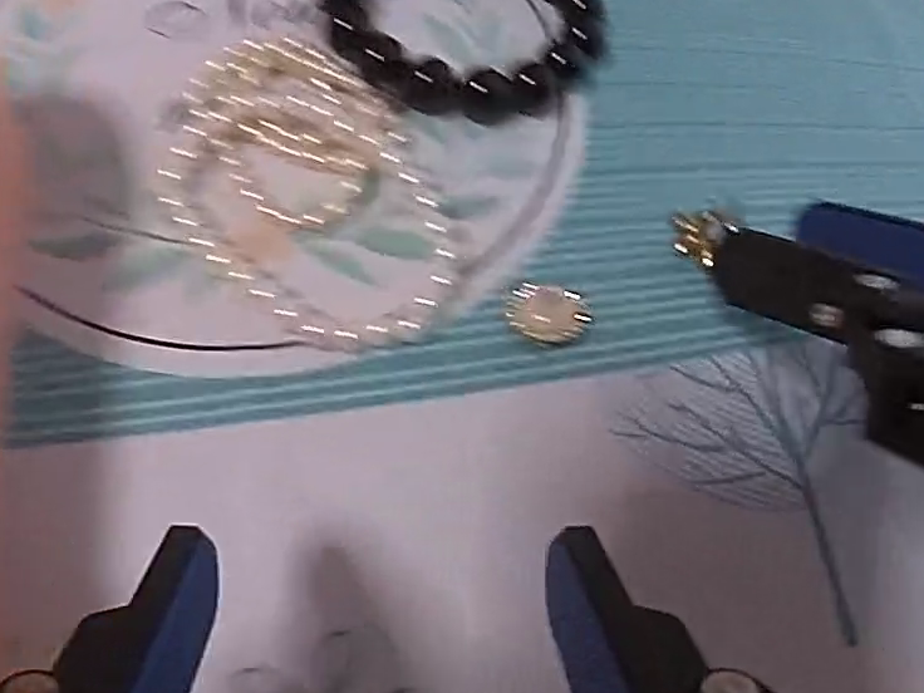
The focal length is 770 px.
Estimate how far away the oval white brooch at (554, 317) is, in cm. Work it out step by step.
Real span ≈ 2.1 cm
Edge pixels: (506, 301), (587, 328)
Apparent span = √((587 - 506)² + (328 - 301)²) = 85 px
Depth = focal length · real span / apparent span = 770 · 2.1 / 85 = 19.0 cm
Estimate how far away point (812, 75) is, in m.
0.249
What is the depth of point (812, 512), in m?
0.176
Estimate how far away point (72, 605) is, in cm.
15.0
